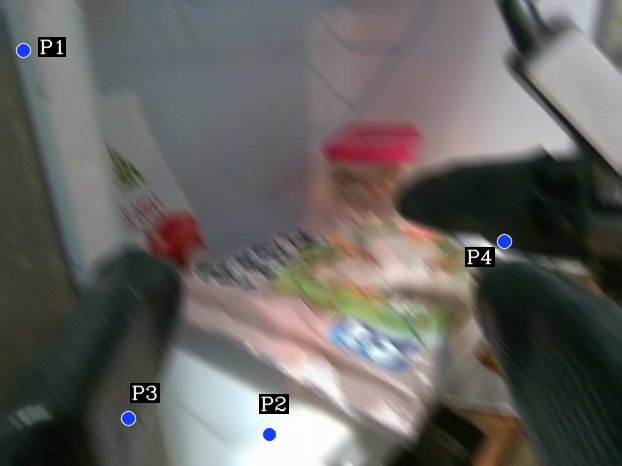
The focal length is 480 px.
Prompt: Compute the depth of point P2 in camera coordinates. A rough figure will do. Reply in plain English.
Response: I'd say 196 mm.

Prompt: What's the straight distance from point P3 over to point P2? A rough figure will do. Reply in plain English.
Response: Just about 135 mm.

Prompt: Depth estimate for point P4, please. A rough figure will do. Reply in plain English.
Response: The camera is 183 mm from point P4.

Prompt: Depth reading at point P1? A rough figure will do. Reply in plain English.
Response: It's 78 mm away.

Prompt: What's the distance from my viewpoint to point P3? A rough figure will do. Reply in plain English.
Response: I'd say 73 mm.

